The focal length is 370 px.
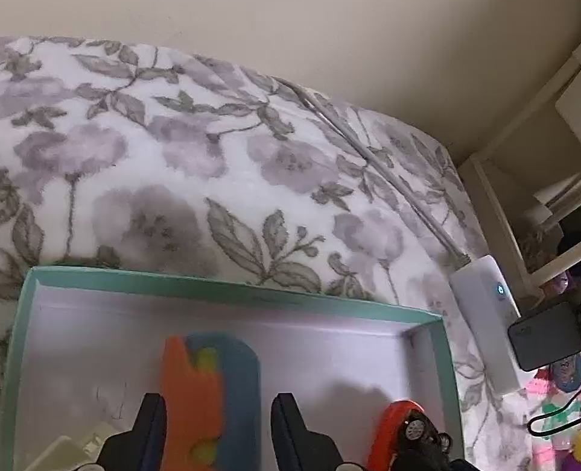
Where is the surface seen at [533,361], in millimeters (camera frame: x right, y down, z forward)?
(202, 85, 242)

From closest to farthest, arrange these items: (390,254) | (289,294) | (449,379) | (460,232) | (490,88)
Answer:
(289,294), (449,379), (390,254), (460,232), (490,88)

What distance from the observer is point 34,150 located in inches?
7.27

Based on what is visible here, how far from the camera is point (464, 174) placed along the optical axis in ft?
1.697

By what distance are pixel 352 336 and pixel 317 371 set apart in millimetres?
36

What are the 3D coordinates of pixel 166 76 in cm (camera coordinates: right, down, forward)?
(-9.4, -13.6, 27.7)

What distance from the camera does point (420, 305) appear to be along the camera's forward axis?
0.264 meters

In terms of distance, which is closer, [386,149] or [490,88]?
[386,149]

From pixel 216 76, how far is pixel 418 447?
31.3cm

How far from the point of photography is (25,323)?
114mm

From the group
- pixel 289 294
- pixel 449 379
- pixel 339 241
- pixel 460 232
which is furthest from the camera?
pixel 460 232

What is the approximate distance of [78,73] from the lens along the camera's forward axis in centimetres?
23.9

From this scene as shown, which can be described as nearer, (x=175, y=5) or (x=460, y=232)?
(x=175, y=5)

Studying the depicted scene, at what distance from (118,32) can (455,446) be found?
0.418 m

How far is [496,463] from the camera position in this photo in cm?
22.5

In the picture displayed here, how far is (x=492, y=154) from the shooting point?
486 mm

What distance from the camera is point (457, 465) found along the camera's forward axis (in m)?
0.148

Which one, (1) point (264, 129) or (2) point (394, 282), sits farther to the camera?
(1) point (264, 129)

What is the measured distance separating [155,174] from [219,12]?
7.79 inches

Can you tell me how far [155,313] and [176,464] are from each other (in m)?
0.077

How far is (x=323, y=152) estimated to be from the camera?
0.307m

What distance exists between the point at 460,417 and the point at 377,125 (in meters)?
0.302

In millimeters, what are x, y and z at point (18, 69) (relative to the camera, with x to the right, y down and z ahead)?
(-201, -148, 216)
